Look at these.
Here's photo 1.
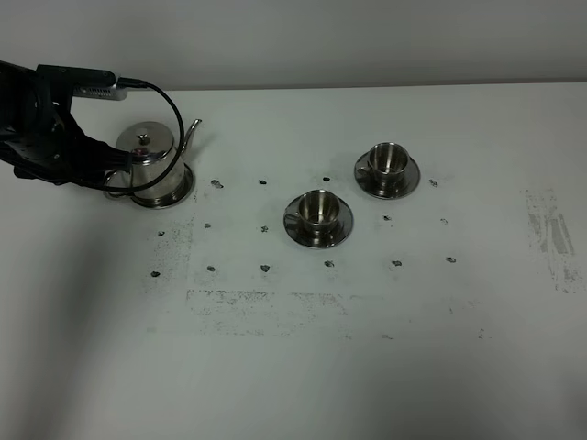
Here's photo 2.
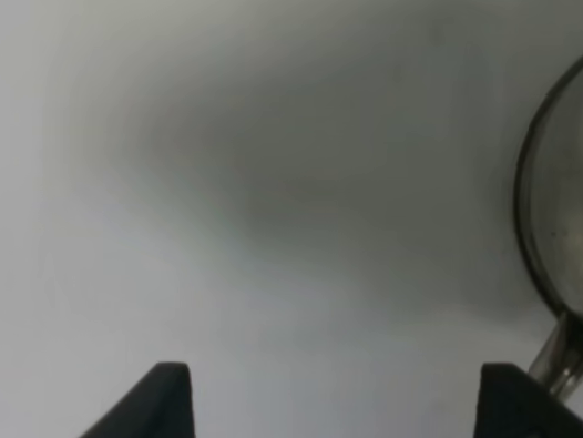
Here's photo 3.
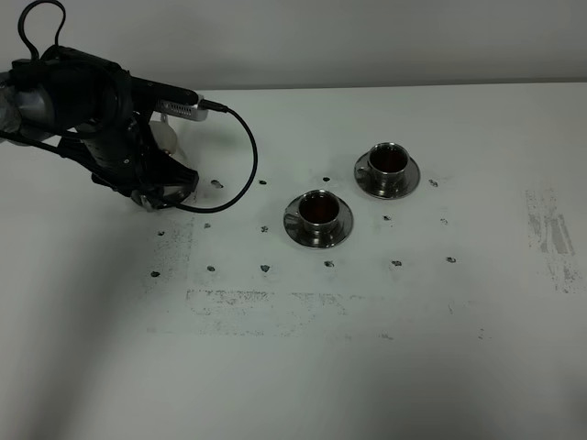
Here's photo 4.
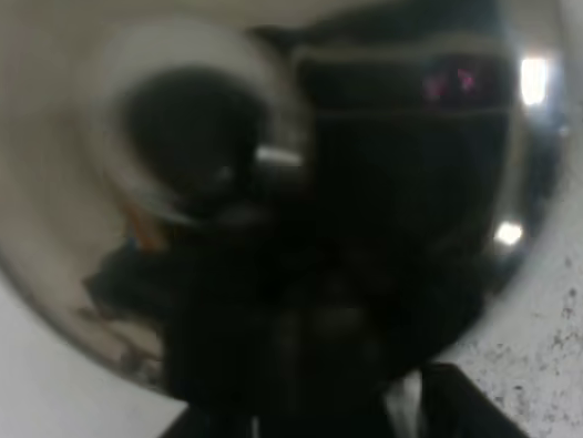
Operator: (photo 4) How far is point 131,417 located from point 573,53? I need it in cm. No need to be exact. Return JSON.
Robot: {"value_cm": 15}
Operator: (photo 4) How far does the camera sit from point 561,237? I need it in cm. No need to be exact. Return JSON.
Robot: {"value_cm": 17}
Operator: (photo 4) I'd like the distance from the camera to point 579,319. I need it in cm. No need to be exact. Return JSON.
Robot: {"value_cm": 17}
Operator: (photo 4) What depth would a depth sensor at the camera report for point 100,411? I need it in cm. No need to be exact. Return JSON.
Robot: {"value_cm": 19}
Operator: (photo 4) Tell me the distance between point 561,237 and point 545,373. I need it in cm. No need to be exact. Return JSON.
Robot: {"value_cm": 4}
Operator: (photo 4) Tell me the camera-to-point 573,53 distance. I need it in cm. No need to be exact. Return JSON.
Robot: {"value_cm": 16}
